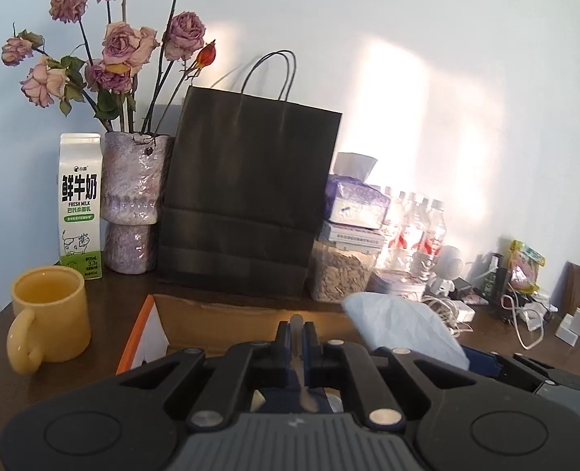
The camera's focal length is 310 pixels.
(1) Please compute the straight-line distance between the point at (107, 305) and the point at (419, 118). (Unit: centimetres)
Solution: 68.5 centimetres.
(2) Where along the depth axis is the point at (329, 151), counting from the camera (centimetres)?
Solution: 46.6 centimetres.
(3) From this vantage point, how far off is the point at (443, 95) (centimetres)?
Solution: 58.1 centimetres.
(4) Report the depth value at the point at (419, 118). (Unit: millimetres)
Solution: 590 millimetres.
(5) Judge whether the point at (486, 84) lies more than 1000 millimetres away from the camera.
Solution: No.
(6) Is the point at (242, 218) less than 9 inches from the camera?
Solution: No.
